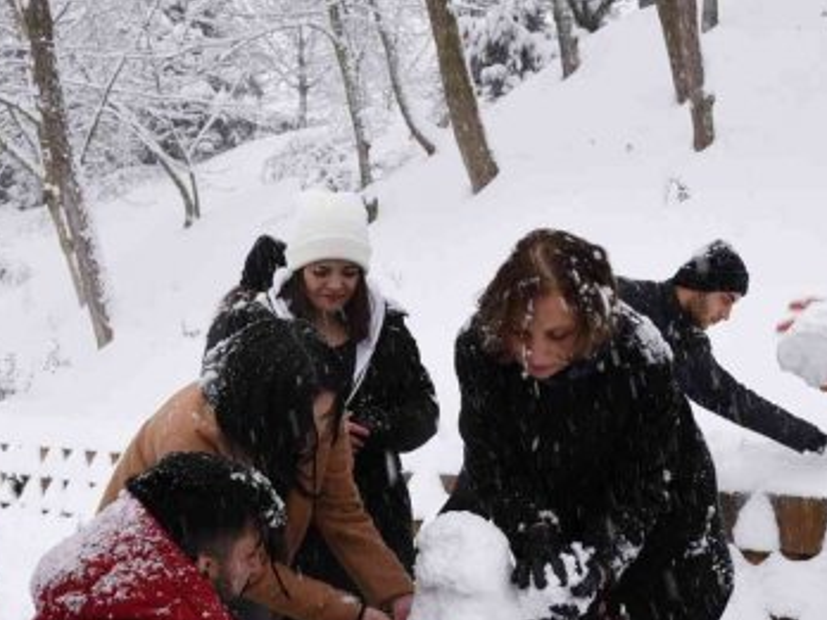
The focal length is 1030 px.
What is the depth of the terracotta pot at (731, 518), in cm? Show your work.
Opposite edges: (733, 491), (732, 539)
Physical span: about 19.3 cm
Apparent span = sqrt((733 - 732)^2 + (539 - 491)^2) = 48 px
Distance = focal length * physical span / apparent span = 1030 * 19.3 / 48 = 414.1 cm
